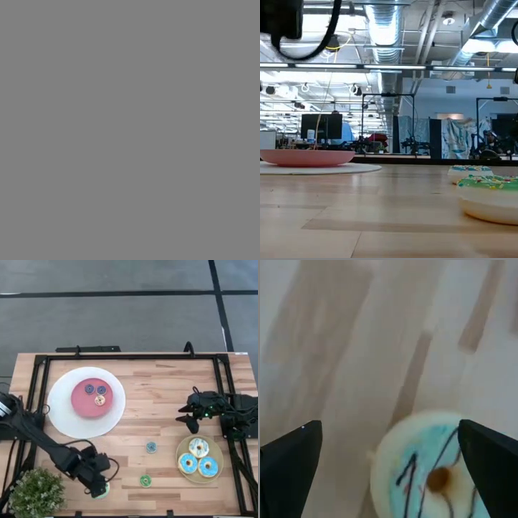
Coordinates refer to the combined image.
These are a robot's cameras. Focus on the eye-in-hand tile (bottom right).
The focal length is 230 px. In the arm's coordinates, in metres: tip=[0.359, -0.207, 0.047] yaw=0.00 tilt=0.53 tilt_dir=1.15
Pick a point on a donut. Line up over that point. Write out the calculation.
Donut: at (427, 471)
Going straight down, the gripper lands at: (371, 429)
Gap right in the picture ~ 0.027 m
Gap up in the picture ~ -0.023 m
Picture right, in the arm's axes = (cos(yaw), sin(yaw)) = (cos(0.00), sin(0.00)) = (1.000, 0.000)
Picture up, in the arm's axes = (-sin(yaw), cos(yaw)) = (0.000, 1.000)
Move = gap right * picture right + gap up * picture up = 0.027 * (1.000, 0.000) + (-0.023) * (0.000, 1.000) = (0.027, -0.023) m
New position = tip + move = (0.359, -0.207) + (0.027, -0.023) = (0.386, -0.230) m
Length of the move = sqrt(0.027**2 + (-0.023)**2) = 0.035 m
Already lined up (within 0.02 m)? 0.035 >= 0.02, so no
